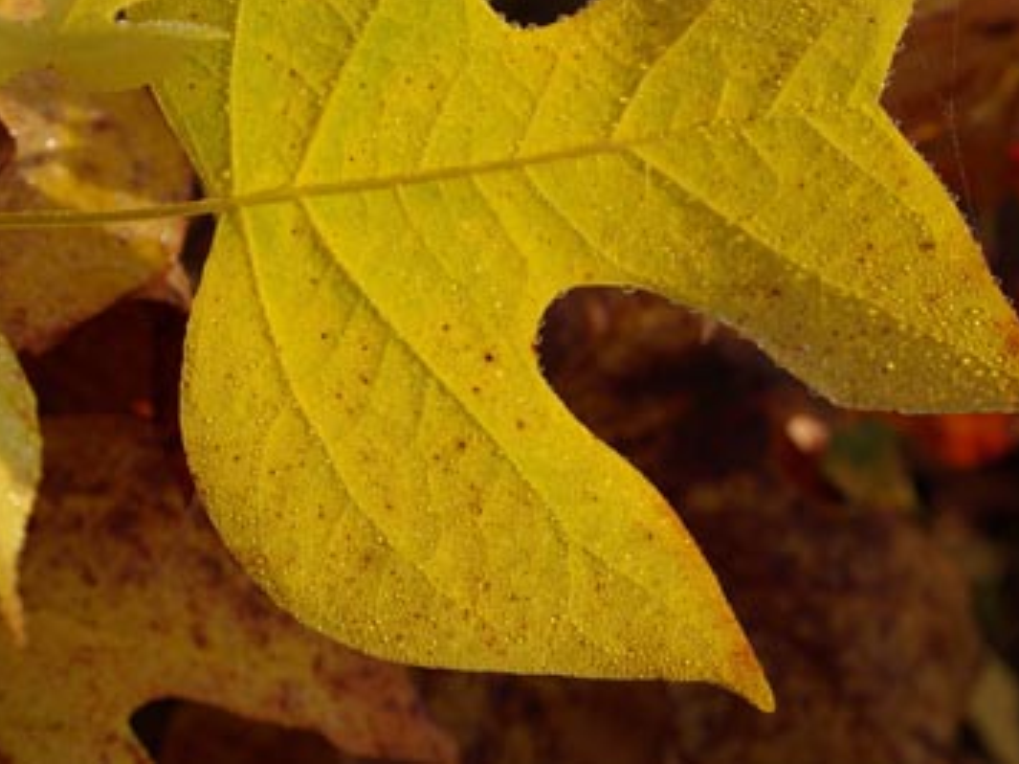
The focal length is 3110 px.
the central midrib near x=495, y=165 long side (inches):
2.9
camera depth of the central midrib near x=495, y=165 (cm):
37.7
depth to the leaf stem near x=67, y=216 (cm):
37.0
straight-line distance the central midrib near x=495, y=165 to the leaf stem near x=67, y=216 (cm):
5.2
